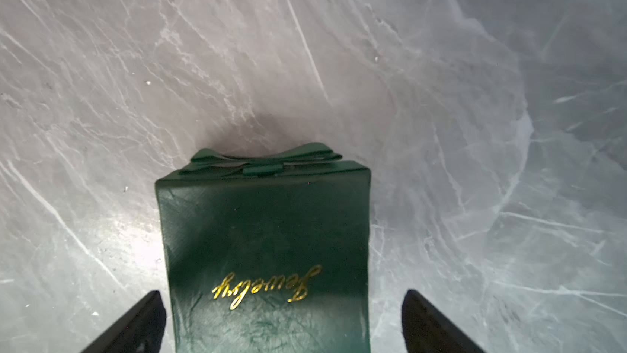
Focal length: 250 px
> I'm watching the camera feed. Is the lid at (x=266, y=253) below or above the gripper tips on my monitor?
Above.
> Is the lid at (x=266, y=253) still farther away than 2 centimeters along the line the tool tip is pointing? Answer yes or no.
No.
